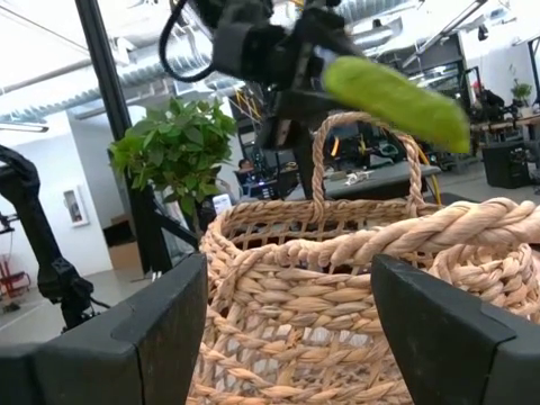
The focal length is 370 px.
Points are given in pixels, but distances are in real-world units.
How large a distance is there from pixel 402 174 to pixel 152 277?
739mm

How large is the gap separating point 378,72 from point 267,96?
0.121 metres

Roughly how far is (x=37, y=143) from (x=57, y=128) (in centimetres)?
34.5

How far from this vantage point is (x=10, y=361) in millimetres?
34

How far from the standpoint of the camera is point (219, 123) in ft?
2.036

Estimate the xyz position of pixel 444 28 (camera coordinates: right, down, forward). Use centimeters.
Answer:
(250.1, -248.4, 525.2)

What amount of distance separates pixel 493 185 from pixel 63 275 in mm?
5061

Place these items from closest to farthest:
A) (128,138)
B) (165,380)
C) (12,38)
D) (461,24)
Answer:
(165,380) → (128,138) → (12,38) → (461,24)

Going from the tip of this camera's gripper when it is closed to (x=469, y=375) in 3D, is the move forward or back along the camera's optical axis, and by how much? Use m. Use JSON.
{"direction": "back", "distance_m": 0.044}

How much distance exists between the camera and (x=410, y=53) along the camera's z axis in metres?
5.375

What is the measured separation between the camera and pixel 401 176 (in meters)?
1.058

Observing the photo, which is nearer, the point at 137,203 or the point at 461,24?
the point at 137,203

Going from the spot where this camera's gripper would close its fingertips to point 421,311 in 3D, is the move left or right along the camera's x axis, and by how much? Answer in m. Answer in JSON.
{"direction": "right", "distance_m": 0.025}

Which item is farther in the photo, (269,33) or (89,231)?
(89,231)

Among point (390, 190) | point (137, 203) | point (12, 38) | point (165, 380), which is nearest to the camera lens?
point (165, 380)

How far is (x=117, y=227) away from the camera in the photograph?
5454mm

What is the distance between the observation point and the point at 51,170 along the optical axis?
16.852 ft

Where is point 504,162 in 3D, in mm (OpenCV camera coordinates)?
(2865, -487, 4491)

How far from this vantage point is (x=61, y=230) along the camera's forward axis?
17.160 ft

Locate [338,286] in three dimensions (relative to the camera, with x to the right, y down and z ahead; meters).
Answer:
(0.036, 0.044, 0.194)

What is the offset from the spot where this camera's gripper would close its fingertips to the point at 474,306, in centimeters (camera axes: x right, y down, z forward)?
(3.2, 0.1, -3.7)

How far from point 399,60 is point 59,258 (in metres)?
5.625

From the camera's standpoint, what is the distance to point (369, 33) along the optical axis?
531.5 cm

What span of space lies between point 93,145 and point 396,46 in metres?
4.670

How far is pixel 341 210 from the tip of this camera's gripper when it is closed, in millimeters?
321

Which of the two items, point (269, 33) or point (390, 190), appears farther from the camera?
point (390, 190)

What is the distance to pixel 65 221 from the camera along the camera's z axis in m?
5.233
